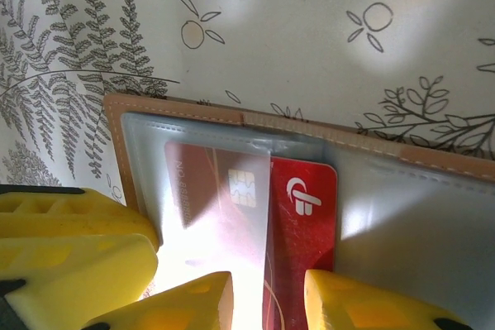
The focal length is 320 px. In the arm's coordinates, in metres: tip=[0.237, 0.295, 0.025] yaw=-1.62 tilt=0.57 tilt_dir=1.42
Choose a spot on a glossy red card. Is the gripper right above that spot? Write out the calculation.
Glossy red card: pixel (304, 204)
Going straight down, the gripper lands at: (289, 265)
Gap right in the picture ≈ 0.005 m
Gap up in the picture ≈ 0.023 m
Picture right, in the arm's axes = (cos(yaw), sin(yaw)) = (cos(-1.62), sin(-1.62)) = (-0.049, -0.999)
Picture up, in the arm's axes = (-sin(yaw), cos(yaw)) = (0.999, -0.049)
Move = gap right × picture right + gap up × picture up = 0.005 × (-0.049, -0.999) + 0.023 × (0.999, -0.049) = (0.023, -0.006) m
Target = tip + move = (0.237, 0.295) + (0.023, -0.006) = (0.260, 0.289) m
Length of the move = √(0.023² + (-0.006)²) = 0.024 m
Lined up (within 0.02 m)? 0.024 ≥ 0.02, so no
